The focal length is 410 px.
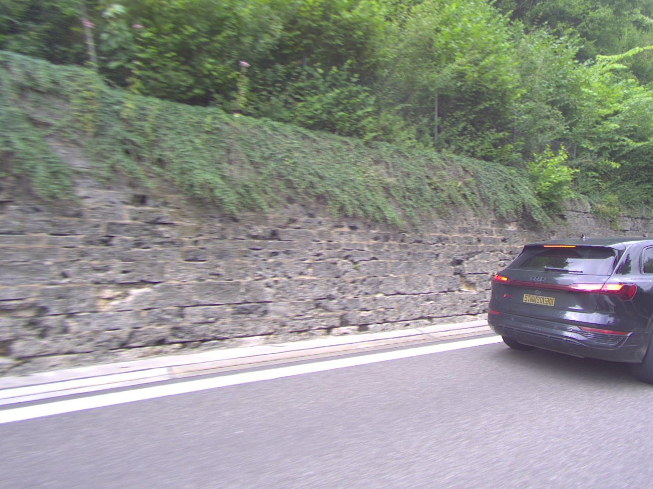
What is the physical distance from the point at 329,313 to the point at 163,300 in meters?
2.39

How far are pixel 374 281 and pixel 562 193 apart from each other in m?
5.67

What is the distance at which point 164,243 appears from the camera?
5.46 meters

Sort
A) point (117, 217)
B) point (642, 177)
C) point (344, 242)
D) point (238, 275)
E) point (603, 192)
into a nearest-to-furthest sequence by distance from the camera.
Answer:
1. point (117, 217)
2. point (238, 275)
3. point (344, 242)
4. point (603, 192)
5. point (642, 177)

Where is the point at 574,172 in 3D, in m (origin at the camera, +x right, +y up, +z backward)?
(6.83, 1.91, -11.19)

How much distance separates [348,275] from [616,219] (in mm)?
9323

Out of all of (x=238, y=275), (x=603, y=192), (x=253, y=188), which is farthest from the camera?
(x=603, y=192)

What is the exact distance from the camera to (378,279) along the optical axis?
22.7 ft

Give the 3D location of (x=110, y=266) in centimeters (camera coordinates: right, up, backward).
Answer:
(-260, -25, -511)

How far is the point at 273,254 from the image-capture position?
6.14m

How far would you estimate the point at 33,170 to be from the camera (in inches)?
190

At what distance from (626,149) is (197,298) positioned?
41.6 ft

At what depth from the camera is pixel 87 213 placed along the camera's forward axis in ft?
16.7

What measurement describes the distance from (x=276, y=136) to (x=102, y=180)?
8.46 ft

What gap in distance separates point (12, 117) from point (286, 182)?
3418mm

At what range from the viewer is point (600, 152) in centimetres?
1153

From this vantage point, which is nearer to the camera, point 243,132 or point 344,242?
point 243,132

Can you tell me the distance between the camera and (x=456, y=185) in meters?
8.38

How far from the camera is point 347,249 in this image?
6751 mm

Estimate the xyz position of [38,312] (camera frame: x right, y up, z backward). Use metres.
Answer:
(-3.14, -0.72, -4.65)

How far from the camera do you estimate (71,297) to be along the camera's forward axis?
4817 millimetres

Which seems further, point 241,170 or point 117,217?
point 241,170

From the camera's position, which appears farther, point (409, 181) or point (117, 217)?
point (409, 181)
